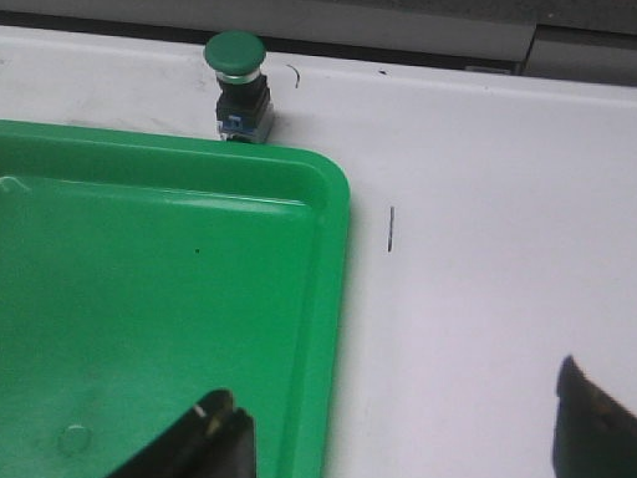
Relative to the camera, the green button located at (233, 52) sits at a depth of 38.5 cm.
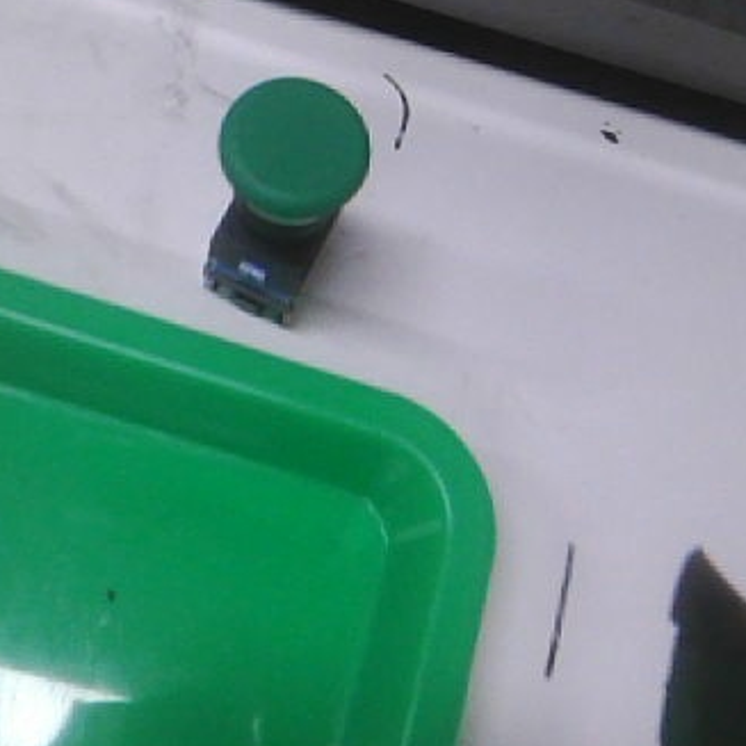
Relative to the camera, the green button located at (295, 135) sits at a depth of 27.4 cm.
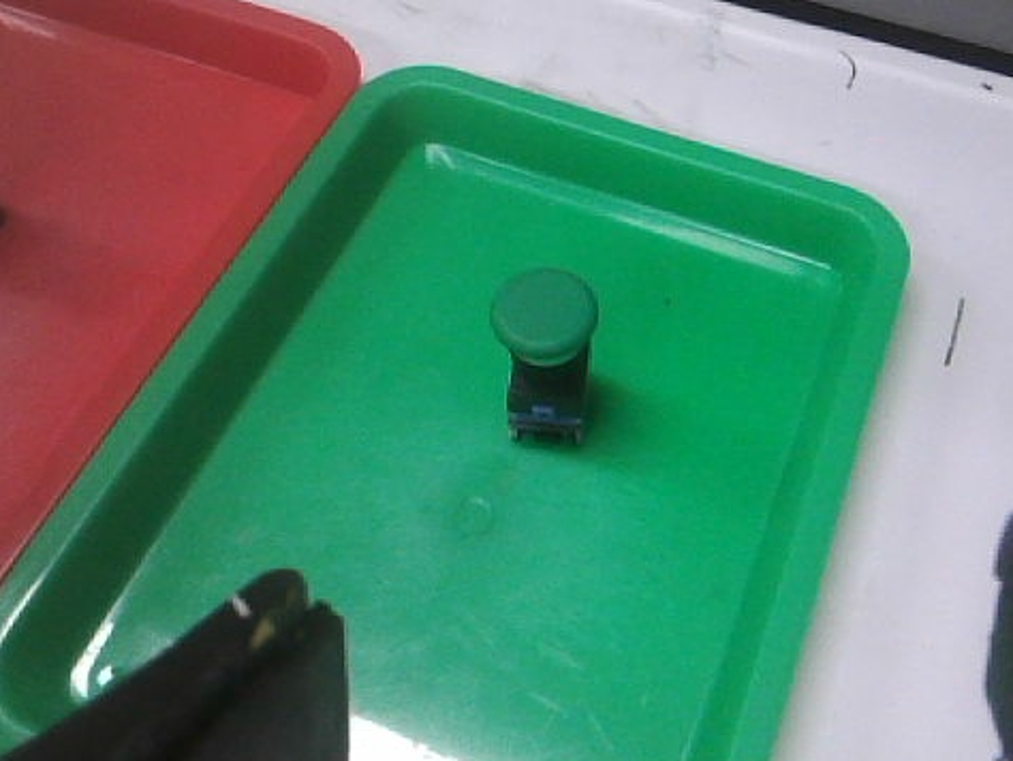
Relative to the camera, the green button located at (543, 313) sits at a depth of 36.6 cm.
